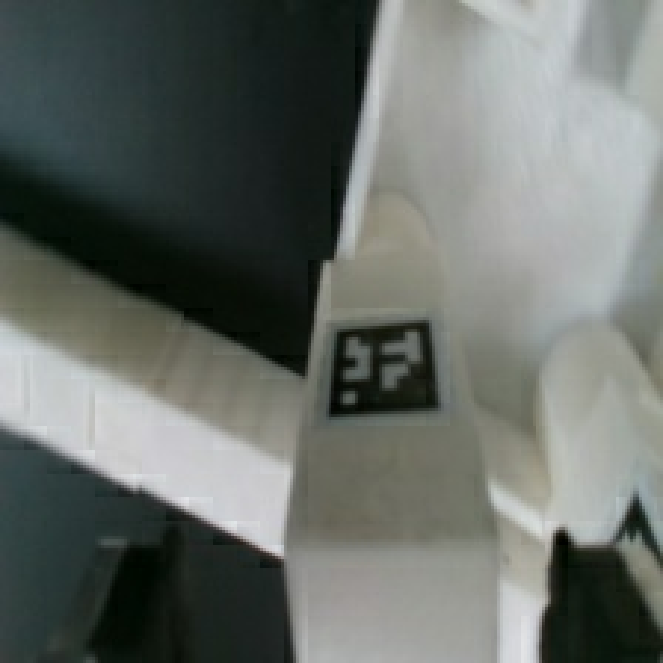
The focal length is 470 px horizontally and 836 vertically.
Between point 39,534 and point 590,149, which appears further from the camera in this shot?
point 39,534

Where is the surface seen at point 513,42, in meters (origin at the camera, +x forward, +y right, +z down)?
(0.128, 0.048, -0.044)

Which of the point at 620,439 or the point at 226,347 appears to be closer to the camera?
the point at 620,439

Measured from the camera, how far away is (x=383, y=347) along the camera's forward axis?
9.5cm

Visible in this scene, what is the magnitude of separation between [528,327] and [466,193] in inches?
1.28

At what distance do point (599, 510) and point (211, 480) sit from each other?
104mm

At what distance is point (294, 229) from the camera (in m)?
0.149

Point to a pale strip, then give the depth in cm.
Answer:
[119,371], 13.5 cm

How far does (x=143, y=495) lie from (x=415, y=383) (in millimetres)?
133

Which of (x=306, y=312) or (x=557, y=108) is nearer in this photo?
(x=557, y=108)

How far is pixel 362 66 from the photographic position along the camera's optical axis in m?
0.135

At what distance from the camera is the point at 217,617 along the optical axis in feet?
0.636

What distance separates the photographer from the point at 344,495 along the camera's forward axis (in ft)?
0.237

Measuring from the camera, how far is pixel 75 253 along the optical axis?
0.518 ft

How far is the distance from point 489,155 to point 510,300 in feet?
0.090

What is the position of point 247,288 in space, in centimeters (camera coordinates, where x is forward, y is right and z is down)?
(15.6, -3.0, -0.7)

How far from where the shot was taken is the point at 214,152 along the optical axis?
0.145 metres

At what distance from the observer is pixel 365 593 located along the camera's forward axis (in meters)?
0.067
